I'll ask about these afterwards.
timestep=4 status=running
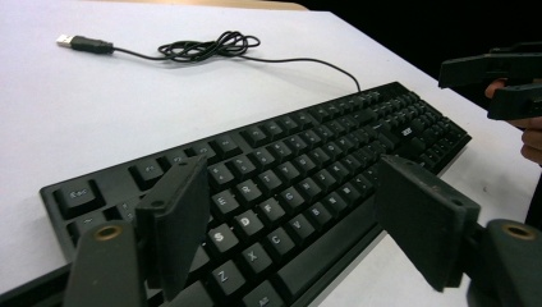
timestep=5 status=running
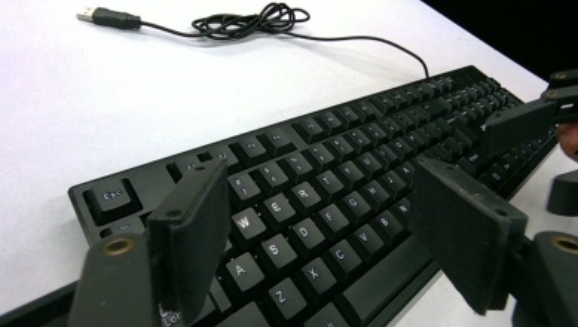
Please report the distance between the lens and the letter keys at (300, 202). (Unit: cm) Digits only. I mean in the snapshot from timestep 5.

17.3

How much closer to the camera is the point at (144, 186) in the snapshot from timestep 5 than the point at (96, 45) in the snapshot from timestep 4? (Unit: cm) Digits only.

10.7

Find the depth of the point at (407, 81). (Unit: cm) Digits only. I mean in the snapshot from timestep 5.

35.0

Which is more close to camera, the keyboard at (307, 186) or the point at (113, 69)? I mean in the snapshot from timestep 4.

keyboard at (307, 186)

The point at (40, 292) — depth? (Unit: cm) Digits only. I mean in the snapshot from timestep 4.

11.3

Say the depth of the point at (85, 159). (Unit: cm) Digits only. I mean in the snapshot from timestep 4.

18.4

